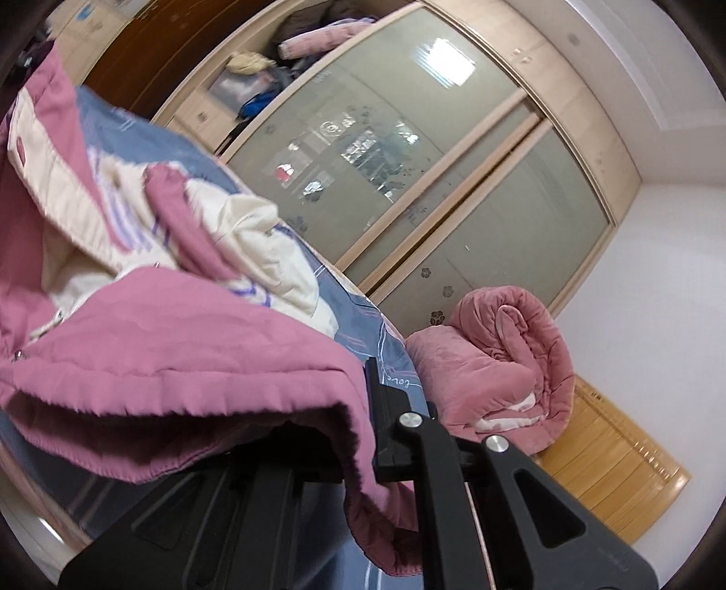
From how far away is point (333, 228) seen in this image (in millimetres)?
1209

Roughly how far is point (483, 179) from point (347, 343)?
1.060m

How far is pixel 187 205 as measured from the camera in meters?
0.351

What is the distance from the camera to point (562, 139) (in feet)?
3.512

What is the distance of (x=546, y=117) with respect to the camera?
1042 millimetres

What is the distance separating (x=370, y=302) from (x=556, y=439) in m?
0.915

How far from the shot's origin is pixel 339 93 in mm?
1042

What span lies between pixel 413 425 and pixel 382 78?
1.429 meters

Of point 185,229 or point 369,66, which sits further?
point 369,66

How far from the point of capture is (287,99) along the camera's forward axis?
1.038 metres

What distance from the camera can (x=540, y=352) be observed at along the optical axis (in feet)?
2.606

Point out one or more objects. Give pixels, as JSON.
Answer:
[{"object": "pink hem", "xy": [204, 363]}]

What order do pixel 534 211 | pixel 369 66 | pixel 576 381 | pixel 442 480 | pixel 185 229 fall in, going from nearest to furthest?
pixel 442 480
pixel 185 229
pixel 576 381
pixel 369 66
pixel 534 211

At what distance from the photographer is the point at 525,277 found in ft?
4.188

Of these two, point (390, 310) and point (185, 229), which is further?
point (390, 310)

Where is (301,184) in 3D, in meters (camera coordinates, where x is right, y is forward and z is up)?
(-0.259, 1.156, 0.497)

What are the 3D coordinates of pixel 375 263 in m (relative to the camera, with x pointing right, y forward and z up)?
(0.074, 1.277, 0.151)

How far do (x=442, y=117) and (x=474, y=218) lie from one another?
1.685ft
